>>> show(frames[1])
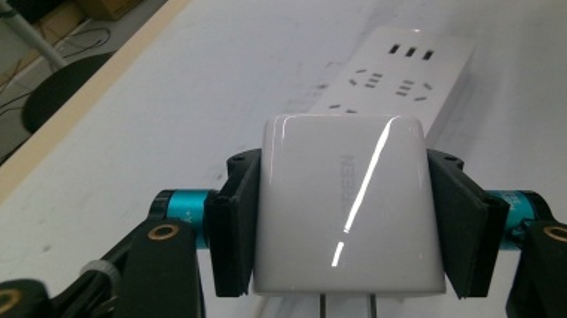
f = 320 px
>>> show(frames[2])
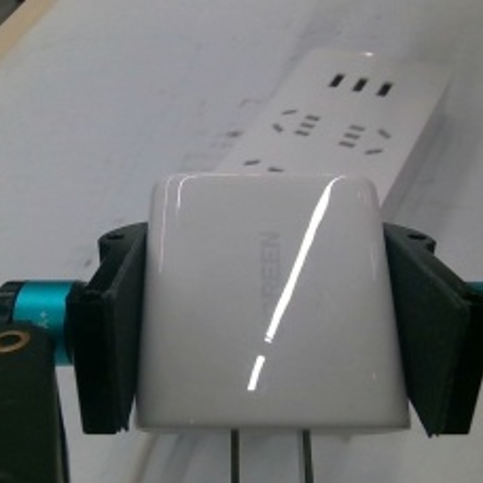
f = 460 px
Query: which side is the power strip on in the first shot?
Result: Right
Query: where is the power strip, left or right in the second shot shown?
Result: Right
